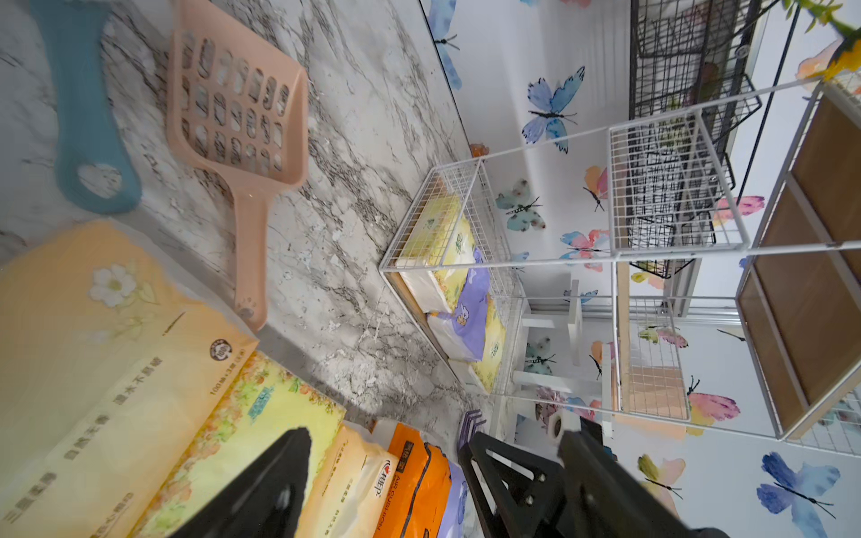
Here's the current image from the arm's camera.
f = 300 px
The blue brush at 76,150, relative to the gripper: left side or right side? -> left
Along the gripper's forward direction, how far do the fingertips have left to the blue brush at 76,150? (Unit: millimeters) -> 101 mm
